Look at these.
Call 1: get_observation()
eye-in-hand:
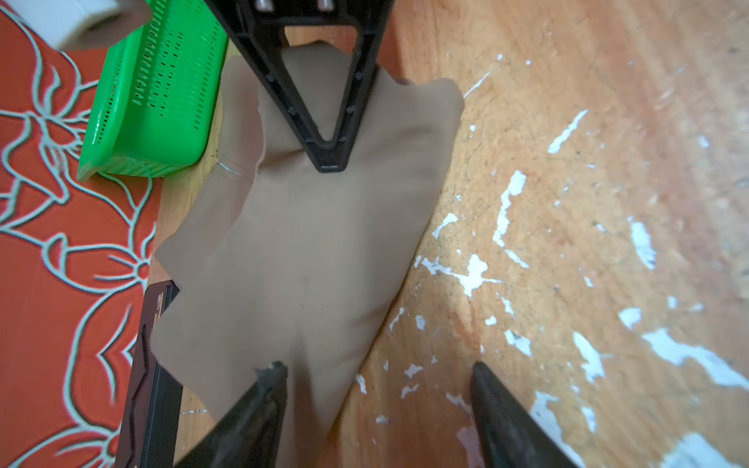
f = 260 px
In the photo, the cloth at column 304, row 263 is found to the left of the gripper.
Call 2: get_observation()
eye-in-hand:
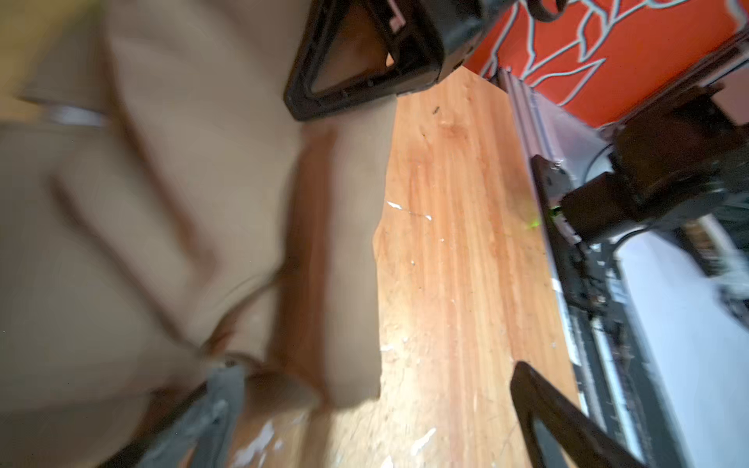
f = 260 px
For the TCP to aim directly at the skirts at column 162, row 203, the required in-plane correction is 8.9 cm left and 4.7 cm up.
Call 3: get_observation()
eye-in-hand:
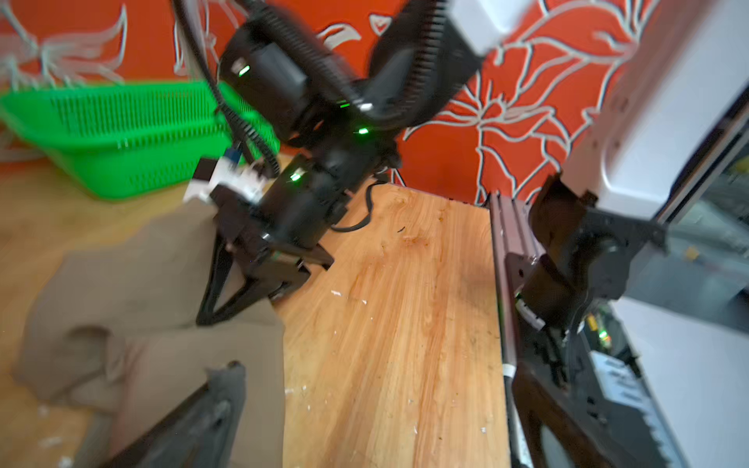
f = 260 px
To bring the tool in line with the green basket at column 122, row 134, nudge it left.
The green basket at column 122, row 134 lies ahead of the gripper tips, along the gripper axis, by 27.0 cm.
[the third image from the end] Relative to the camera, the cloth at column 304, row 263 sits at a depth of 13.1 cm.
